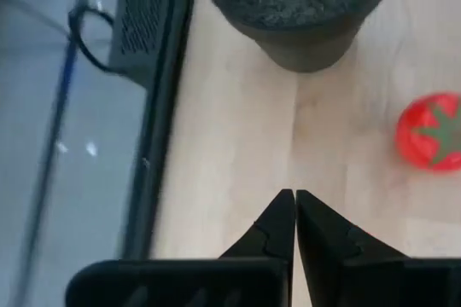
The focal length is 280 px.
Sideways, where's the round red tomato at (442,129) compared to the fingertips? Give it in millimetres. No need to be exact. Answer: 95 mm right
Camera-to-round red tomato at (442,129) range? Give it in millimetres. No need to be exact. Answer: 169 mm
